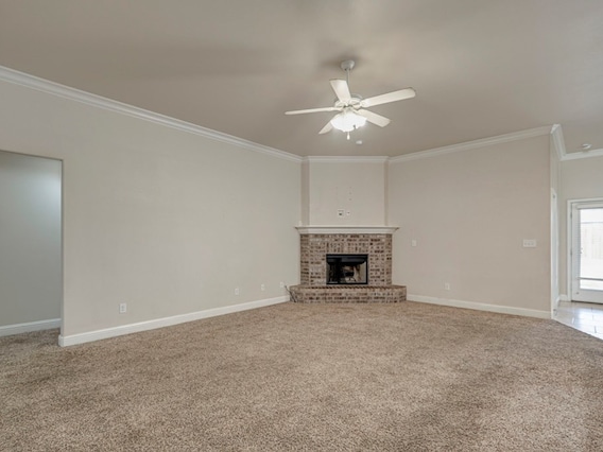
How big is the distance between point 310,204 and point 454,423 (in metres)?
4.89

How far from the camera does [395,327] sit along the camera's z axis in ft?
14.9

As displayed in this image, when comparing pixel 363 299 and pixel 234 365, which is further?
pixel 363 299

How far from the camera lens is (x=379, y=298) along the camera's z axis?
6272 millimetres

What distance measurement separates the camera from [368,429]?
214 cm

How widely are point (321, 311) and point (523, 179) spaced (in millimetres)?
3820

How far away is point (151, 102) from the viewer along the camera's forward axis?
400 centimetres

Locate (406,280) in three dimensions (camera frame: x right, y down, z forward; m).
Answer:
(2.05, 1.08, 6.66)

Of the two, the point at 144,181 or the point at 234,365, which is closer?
the point at 234,365

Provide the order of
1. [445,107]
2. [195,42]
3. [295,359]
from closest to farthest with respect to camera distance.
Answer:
1. [195,42]
2. [295,359]
3. [445,107]

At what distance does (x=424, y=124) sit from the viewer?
4931 millimetres

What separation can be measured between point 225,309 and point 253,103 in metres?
3.16

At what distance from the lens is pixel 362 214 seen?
270 inches

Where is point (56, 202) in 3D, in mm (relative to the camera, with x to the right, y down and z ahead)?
(-3512, -342, 4613)

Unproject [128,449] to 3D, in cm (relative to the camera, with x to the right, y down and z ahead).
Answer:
(-100, 129, 188)

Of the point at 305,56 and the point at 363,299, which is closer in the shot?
the point at 305,56

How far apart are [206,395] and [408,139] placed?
4.88 meters

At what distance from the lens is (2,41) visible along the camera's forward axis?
2.72 m

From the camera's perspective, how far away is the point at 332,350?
11.8 feet

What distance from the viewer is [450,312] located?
5.52 metres

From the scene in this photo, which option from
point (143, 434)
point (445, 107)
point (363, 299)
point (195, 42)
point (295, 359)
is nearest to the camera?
point (143, 434)

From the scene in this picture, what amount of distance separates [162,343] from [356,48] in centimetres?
366

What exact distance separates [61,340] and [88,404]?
1.67 m
